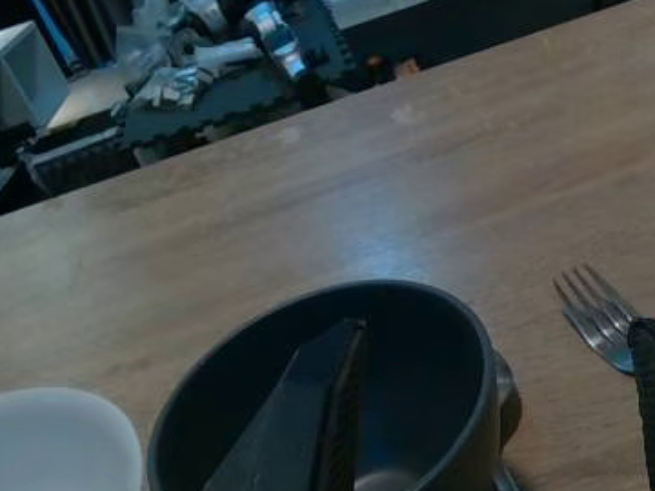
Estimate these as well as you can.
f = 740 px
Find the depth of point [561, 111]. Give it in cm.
45.2 centimeters.
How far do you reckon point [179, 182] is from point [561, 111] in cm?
28.2 centimeters.
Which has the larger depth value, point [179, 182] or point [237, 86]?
Point [237, 86].
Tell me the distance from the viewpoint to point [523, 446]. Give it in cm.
23.5 centimeters.
